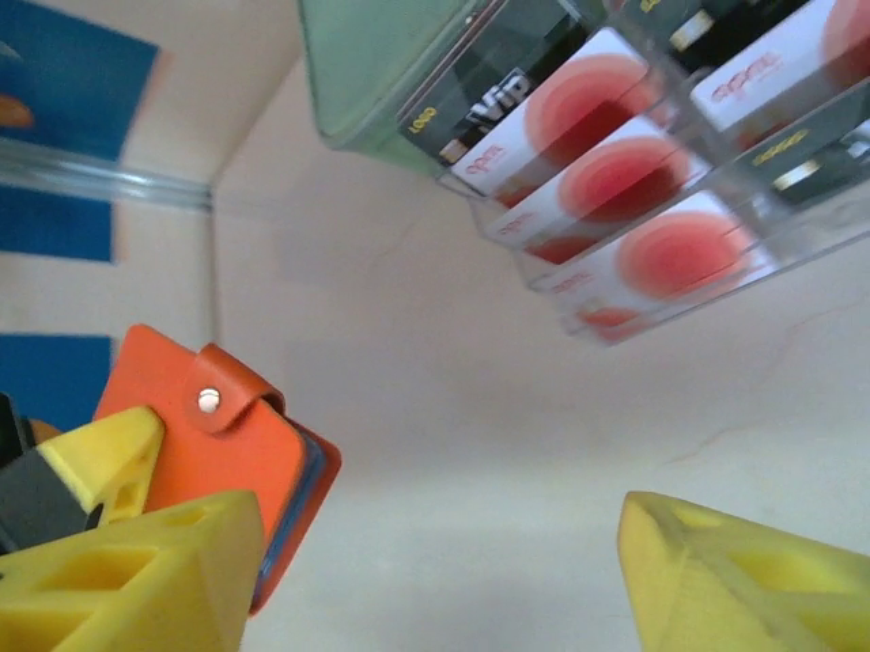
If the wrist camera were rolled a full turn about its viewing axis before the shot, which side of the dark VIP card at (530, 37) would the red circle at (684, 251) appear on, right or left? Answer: right
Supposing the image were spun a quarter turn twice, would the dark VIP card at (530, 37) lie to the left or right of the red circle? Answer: right
